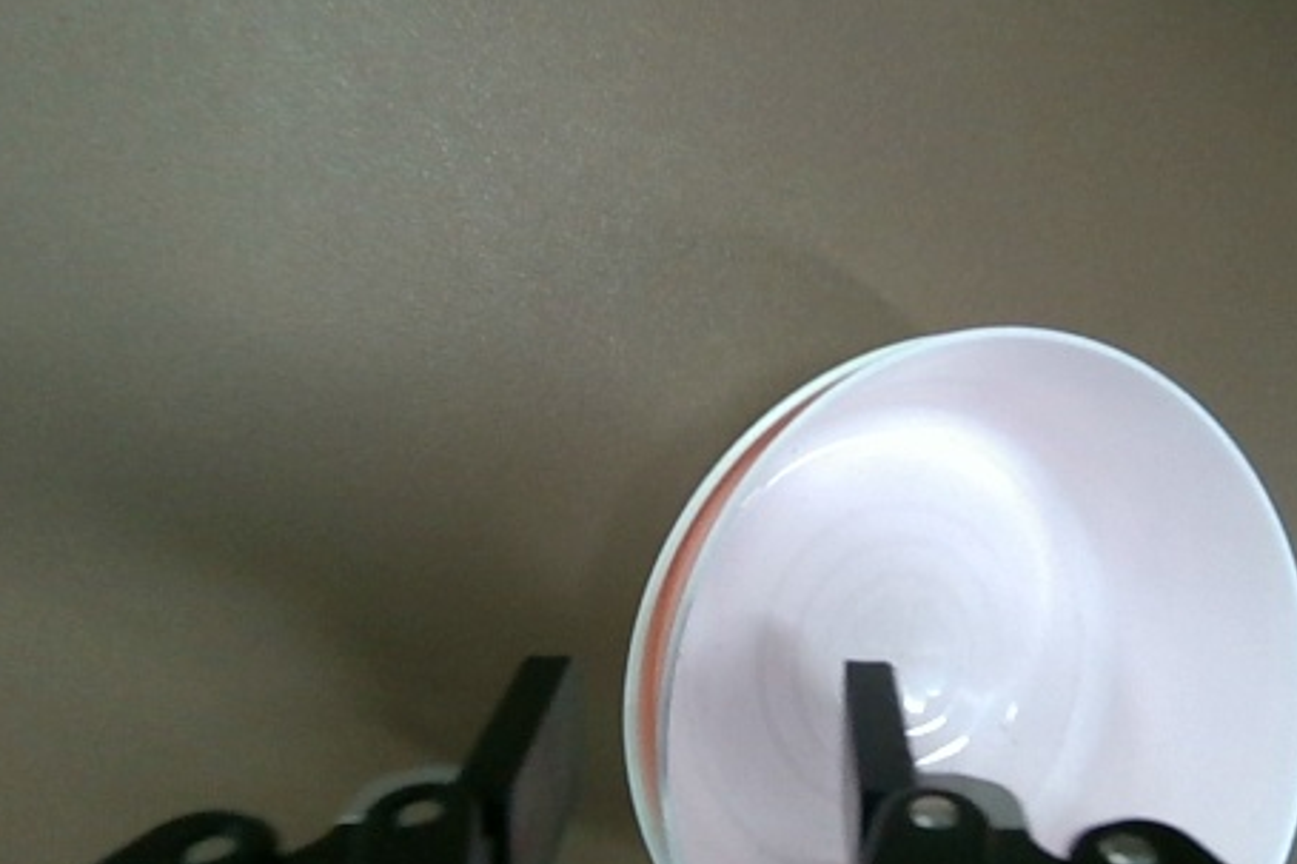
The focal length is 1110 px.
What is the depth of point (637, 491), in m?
0.215
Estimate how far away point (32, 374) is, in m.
0.190
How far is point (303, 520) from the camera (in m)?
0.201
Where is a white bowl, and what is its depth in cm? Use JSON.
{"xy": [999, 511], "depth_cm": 21.8}
